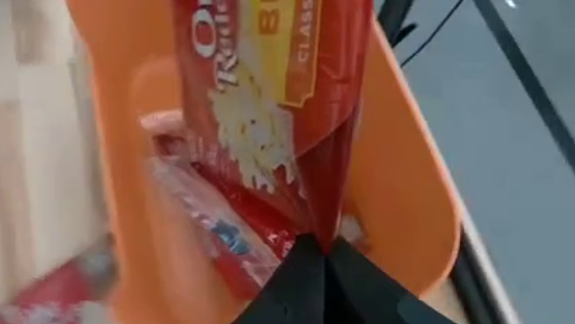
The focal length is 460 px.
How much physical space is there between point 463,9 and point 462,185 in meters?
0.749

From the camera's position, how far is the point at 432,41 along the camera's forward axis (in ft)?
5.380

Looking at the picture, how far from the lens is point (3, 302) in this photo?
0.299 metres

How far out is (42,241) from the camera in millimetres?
320

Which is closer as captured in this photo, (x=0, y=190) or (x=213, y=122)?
(x=213, y=122)

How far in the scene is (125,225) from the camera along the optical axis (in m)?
0.273

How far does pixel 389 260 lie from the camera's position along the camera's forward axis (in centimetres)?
30.0

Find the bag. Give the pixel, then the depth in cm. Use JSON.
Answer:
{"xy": [272, 45], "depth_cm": 10.6}

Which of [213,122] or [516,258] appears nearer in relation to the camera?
[213,122]

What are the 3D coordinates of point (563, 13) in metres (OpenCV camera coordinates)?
(1.084, -0.584, 1.802)

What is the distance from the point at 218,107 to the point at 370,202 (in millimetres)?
205

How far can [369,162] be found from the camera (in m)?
0.317

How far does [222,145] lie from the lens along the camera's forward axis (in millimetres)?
142

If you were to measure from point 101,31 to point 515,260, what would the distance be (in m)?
1.326

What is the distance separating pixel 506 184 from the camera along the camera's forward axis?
1.420 meters

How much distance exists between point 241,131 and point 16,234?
0.887 ft

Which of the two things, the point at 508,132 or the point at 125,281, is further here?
the point at 508,132

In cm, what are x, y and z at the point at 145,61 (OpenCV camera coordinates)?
(-11.5, -8.1, 36.7)
